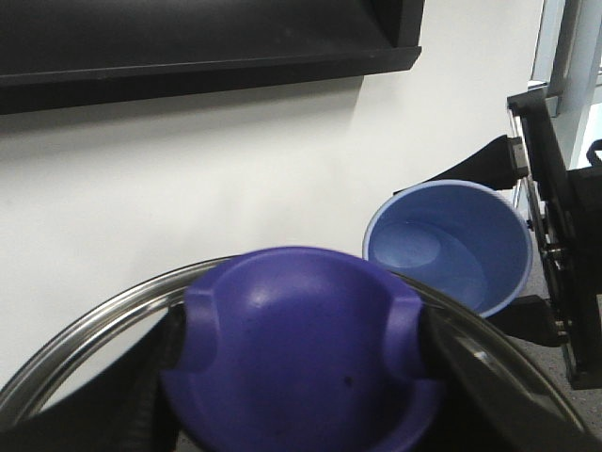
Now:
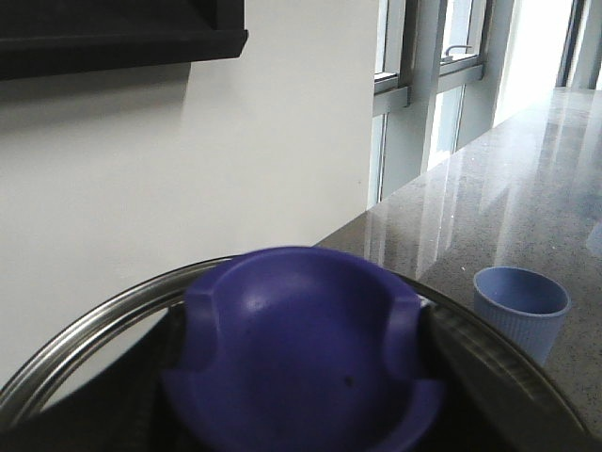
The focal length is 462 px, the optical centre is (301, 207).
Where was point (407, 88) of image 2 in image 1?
[557, 98]
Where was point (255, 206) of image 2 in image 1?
hidden
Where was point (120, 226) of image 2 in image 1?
[296, 207]
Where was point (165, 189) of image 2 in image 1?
[332, 180]
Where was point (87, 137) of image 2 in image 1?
[283, 133]
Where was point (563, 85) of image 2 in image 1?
out of view
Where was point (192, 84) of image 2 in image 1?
[363, 93]
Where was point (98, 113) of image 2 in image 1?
[293, 114]
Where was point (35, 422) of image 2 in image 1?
on the gripper
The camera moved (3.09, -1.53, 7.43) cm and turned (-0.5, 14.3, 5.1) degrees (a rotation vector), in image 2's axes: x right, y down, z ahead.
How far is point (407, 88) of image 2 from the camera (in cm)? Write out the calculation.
Same point in image 1: (557, 98)
Lens distortion: small
Corrected for the turn = (557, 98) rotated by (0.5, -14.3, -5.1) degrees = (413, 89)
Parallax in x = 413 - 407 = 6 px, too small to triangulate
Depth ≈ 154.0 cm
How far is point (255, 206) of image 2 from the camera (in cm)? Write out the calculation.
Same point in image 1: hidden, so can't triangulate
Depth ≈ 56.2 cm
